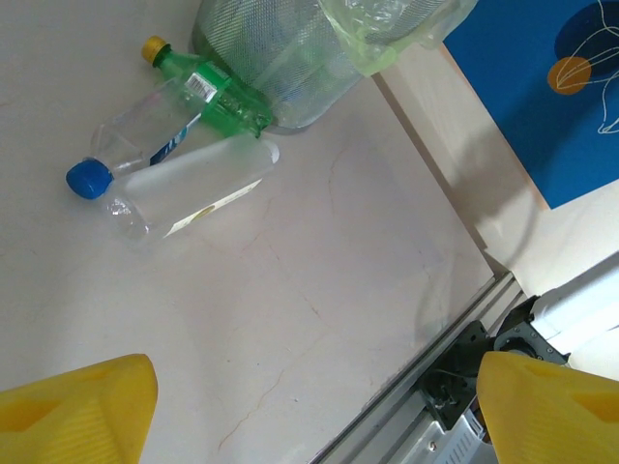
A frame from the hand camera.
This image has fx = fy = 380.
Question: Suppose the green bottle at <235, 108> is pushed on its left side, camera view. Does it slide toward the blue cap at <89, 178>?
a) no
b) yes
Answer: a

Question: Were the green bottle at <235, 108> swapped with the blue cap at <89, 178>, would the green bottle at <235, 108> move toward the right side of the frame?
a) no
b) yes
Answer: a

